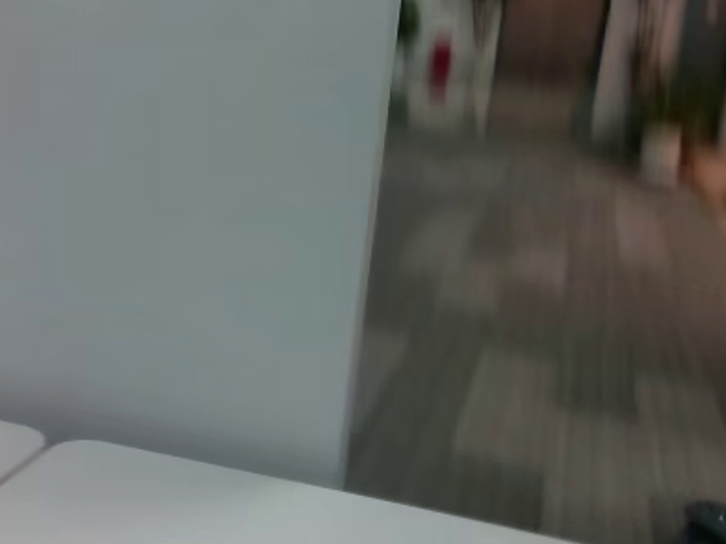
Q1. Estimate the real-world distance between the spot at pixel [719, 377] and the spot at pixel [483, 420].
(a) 41 cm
(b) 75 cm
A1. (b)

Q2. Need depth of the spot at pixel [682, 472] from the camera.
(a) 235 cm
(b) 494 cm
A2. (a)

Q3. How far into the scene is the spot at pixel [572, 466], counting from the camera?
(a) 118 cm
(b) 231 cm
(c) 453 cm
A3. (b)

Q4. At what distance from the camera does the spot at pixel [719, 377] appear?
(a) 291 cm
(b) 62 cm
(c) 134 cm
A4. (a)

